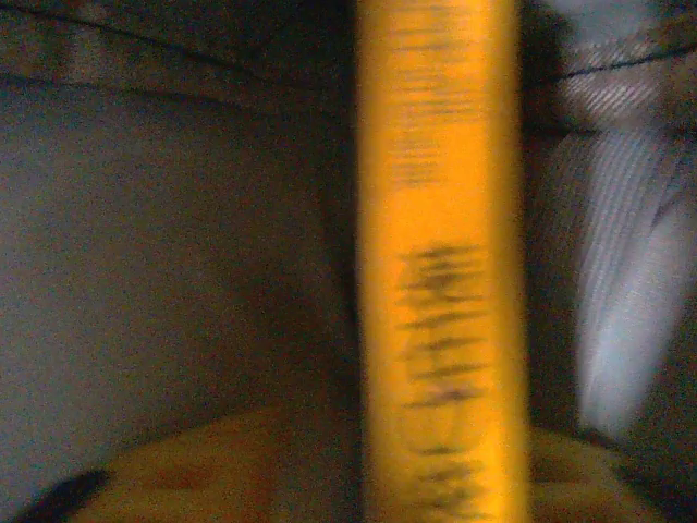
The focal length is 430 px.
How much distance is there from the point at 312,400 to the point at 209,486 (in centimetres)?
3.7

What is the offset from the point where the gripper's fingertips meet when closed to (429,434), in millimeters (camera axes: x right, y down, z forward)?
(7, -15, -44)

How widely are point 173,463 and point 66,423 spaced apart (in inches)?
0.97

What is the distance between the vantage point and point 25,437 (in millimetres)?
77

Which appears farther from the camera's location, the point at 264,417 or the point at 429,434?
the point at 264,417

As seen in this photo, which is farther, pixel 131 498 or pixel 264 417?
pixel 264 417

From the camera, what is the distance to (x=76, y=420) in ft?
0.258

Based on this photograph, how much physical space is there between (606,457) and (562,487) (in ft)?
0.038

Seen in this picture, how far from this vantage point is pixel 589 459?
0.065m

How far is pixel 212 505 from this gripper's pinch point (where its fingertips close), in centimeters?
4.1

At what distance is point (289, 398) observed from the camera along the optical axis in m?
0.095

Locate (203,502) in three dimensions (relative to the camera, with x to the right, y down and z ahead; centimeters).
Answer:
(-1.9, 3.2, 5.7)

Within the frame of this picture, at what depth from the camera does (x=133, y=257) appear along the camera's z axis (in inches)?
3.42

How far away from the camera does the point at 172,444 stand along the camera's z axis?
72 mm

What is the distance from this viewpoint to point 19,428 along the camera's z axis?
77mm

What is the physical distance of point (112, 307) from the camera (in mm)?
84

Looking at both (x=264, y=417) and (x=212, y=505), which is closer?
(x=212, y=505)

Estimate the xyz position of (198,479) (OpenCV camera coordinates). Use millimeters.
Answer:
(-24, 35, 70)

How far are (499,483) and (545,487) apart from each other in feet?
0.052

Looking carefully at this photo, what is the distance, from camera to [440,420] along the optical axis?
4.9 cm

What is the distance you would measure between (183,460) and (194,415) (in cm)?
1.5

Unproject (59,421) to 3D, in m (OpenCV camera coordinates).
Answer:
(-0.053, 0.028, 0.078)

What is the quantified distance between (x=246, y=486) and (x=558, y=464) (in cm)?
4.9
